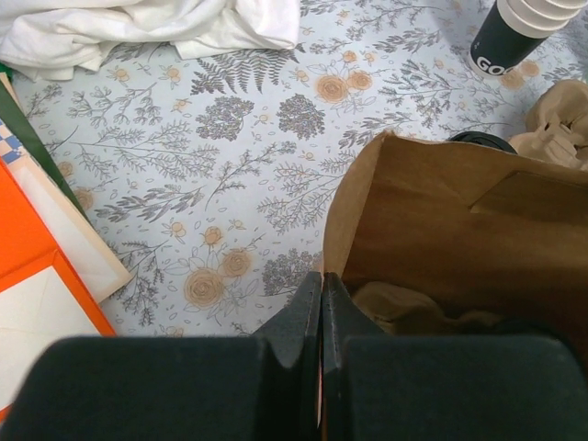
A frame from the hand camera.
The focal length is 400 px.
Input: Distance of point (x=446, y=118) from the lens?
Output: The camera is 19.9 in from point (x=446, y=118).
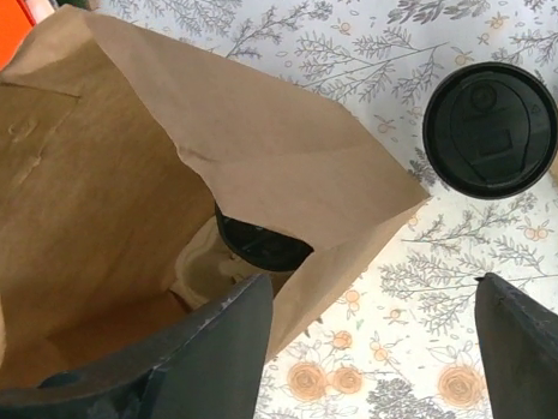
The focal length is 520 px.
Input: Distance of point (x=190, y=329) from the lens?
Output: The camera is 4.1 in from point (x=190, y=329).
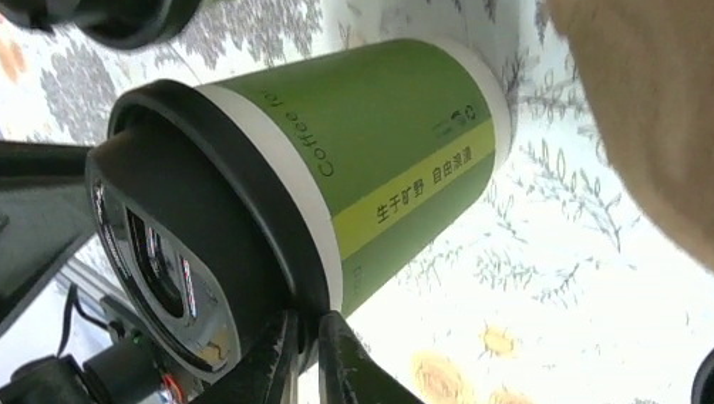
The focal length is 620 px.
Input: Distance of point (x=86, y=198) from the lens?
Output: The camera is 7.0 in from point (x=86, y=198).
